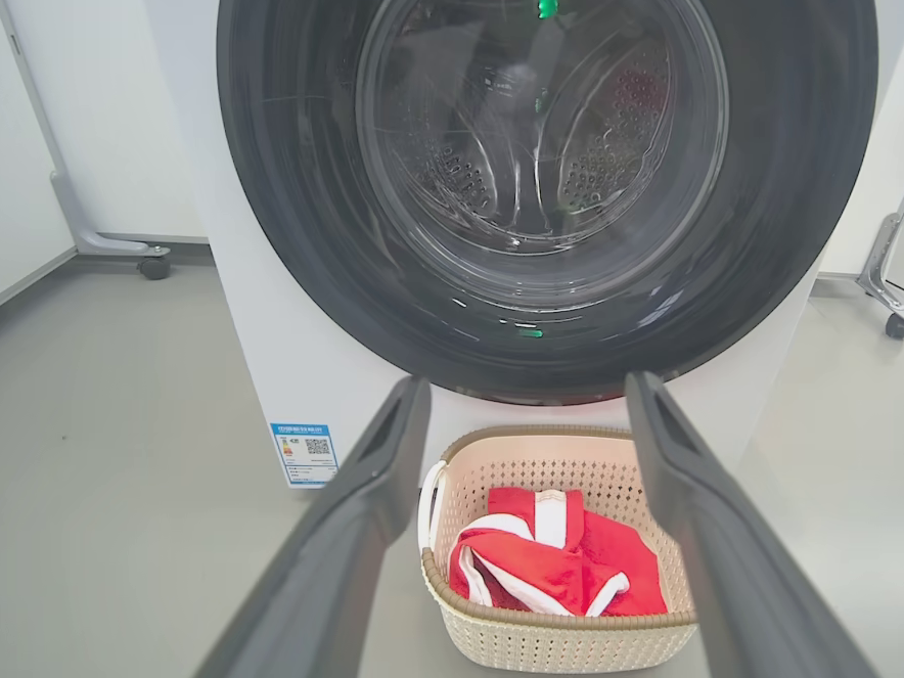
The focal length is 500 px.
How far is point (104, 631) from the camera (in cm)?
40.5
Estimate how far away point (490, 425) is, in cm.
55.9
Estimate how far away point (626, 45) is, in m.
0.396
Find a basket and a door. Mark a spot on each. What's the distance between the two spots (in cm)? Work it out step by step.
Basket: at (561, 637), depth: about 40.3 cm
Door: at (786, 198), depth: about 39.3 cm
Offset in the image plane: about 39.6 cm
Depth offset = 40.3 - 39.3 = 1.0 cm
Distance = sqrt(offset in the image plane^2 + depth offset^2) = sqrt(39.6^2 + 1.0^2) = 39.6 cm
